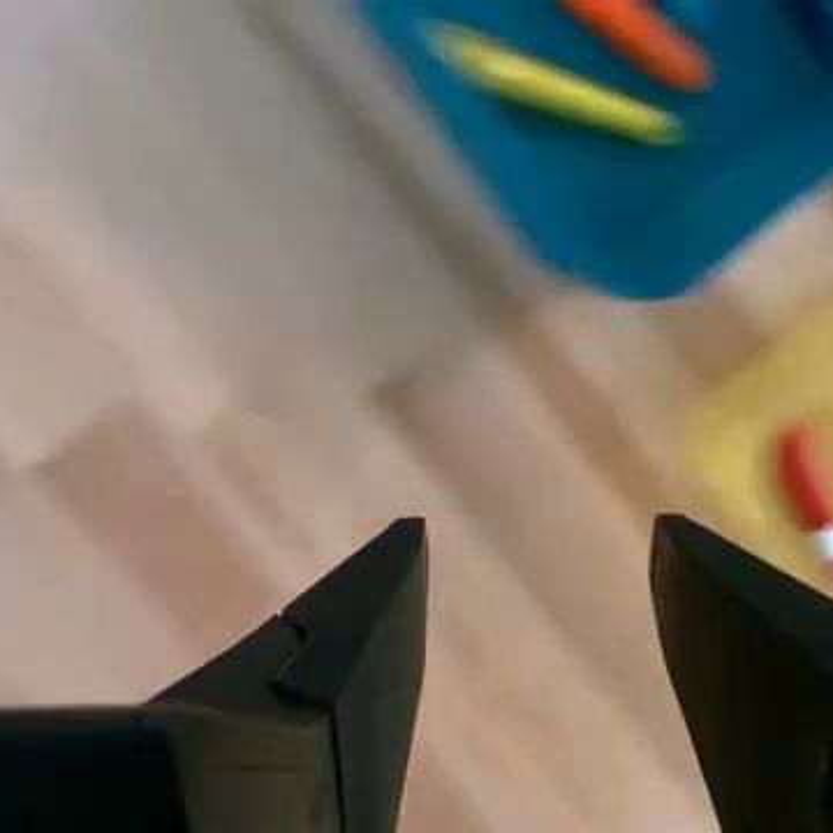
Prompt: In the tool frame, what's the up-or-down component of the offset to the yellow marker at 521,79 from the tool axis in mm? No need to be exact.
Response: up 71

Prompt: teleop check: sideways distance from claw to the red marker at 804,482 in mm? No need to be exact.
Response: right 99

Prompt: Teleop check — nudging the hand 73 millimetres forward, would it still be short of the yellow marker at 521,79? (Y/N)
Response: Y.

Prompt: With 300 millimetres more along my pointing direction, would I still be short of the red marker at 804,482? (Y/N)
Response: N.

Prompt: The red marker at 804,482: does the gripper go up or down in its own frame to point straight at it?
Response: down

